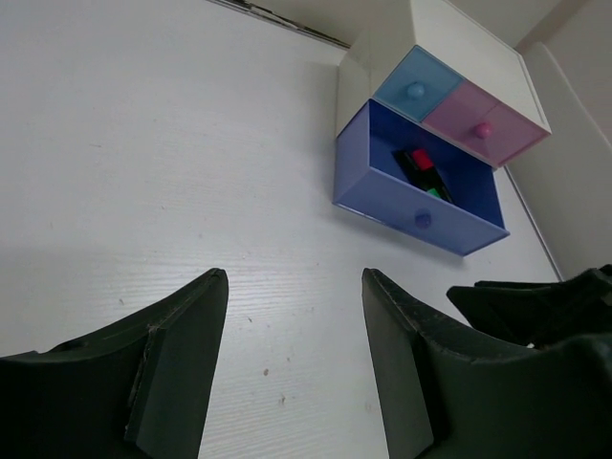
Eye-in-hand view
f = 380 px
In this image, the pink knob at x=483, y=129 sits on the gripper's right.
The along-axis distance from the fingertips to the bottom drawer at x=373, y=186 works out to 22.4 cm.
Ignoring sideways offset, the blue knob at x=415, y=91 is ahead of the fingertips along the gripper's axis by 31.9 cm.
